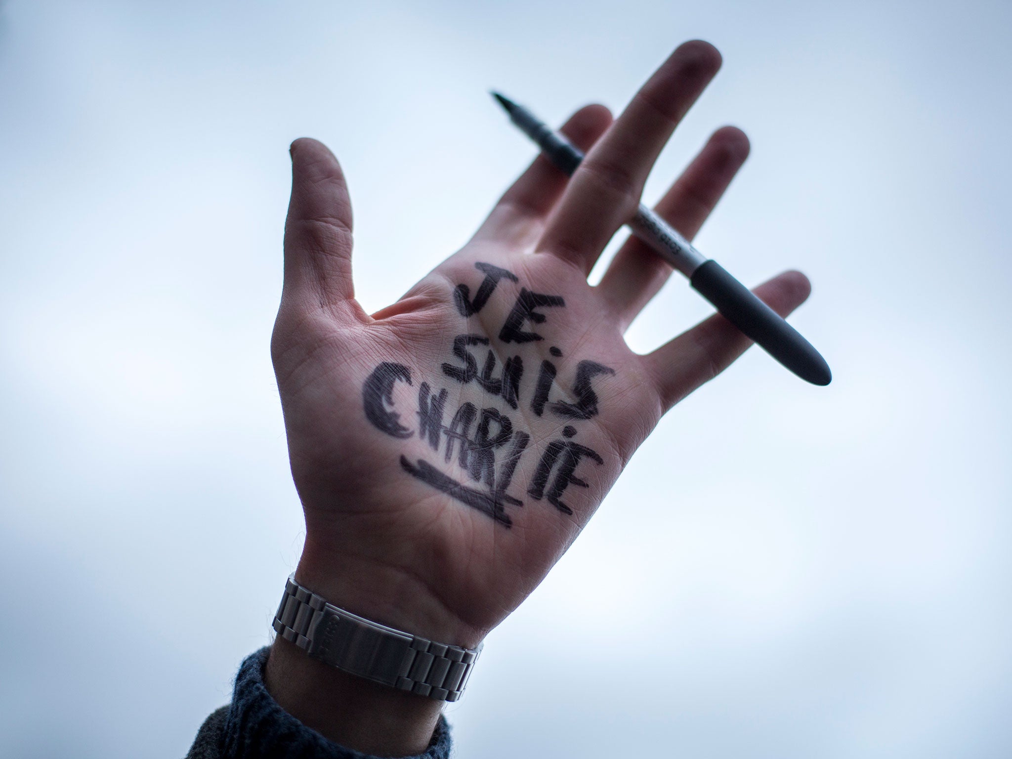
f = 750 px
Tip to tip, the wristwatch measures about 5.3 centimetres.
Lengthwise, the black marker pen comes in at around 15.4 centimetres.
Between the wristwatch and the black marker pen, the lens is nearest to the wristwatch.
A straight line from the wristwatch seen at <371, 647> to the black marker pen seen at <692, 265> would be 16.8 centimetres long.
